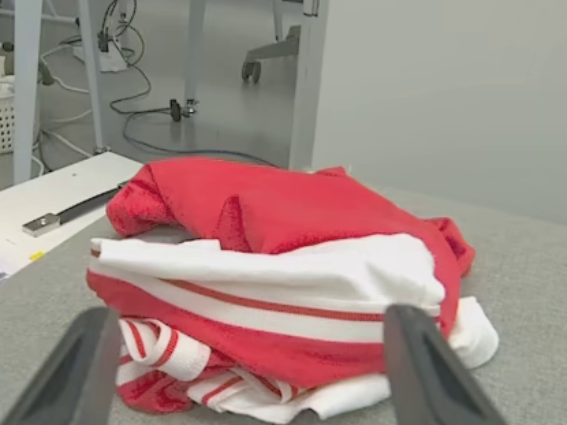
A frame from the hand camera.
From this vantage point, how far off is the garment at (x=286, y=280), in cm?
26.3

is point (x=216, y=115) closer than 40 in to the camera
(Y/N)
N

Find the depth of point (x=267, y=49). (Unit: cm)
205.3

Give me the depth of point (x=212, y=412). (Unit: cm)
28.0

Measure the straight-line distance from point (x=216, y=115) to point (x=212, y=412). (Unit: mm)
1492

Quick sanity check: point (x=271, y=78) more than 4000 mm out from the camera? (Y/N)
N

